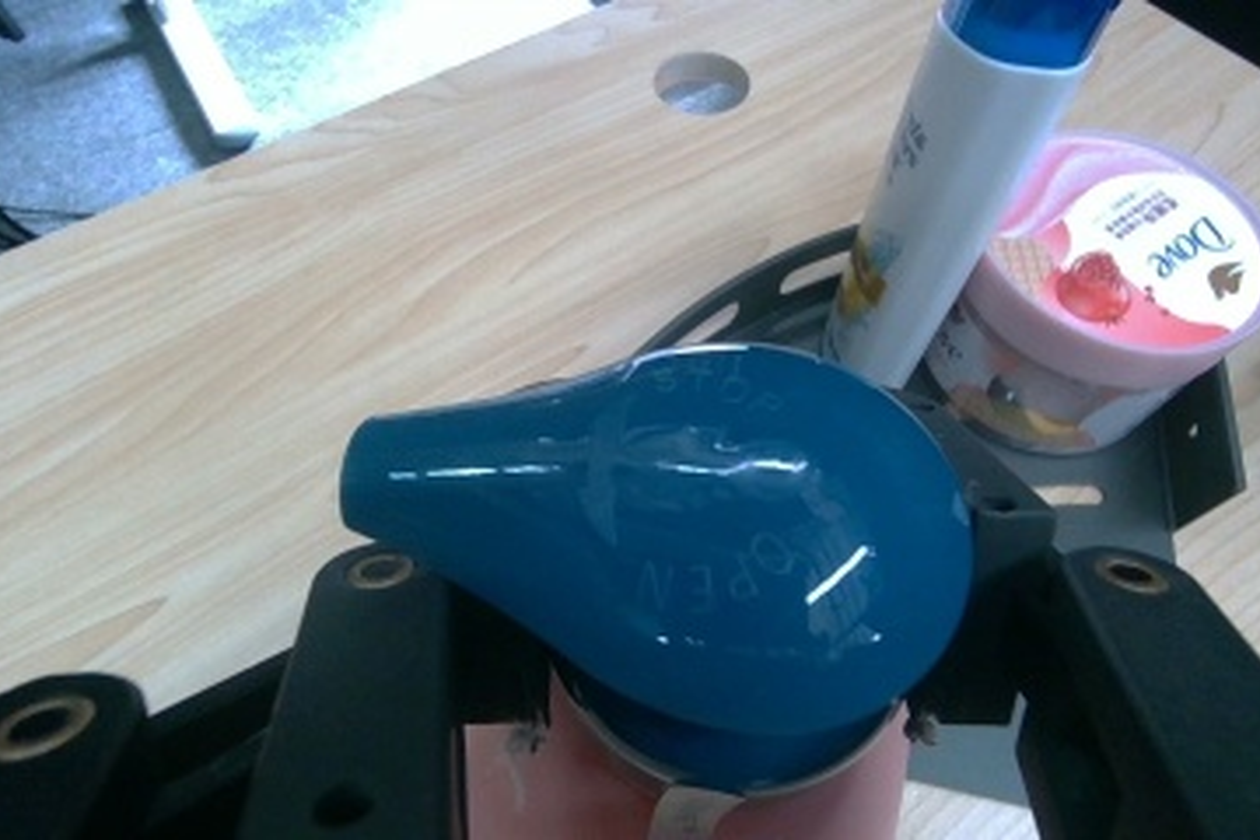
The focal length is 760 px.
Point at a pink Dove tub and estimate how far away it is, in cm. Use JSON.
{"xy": [1121, 288], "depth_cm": 23.5}
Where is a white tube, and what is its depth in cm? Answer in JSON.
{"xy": [981, 110], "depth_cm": 18.2}
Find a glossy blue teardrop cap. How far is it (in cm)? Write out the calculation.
Position in the image: (694, 505)
Endpoints: (516, 396), (937, 661)
Span in the image = √((937 − 516)² + (661 − 396)²) = 497 px
Physical span ≈ 4.8 cm
Depth = focal length × physical span / span in the image = 760 × 4.8 / 497 = 7.3 cm
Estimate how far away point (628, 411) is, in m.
0.07
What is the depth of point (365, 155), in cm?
36.7
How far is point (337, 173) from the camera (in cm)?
36.1
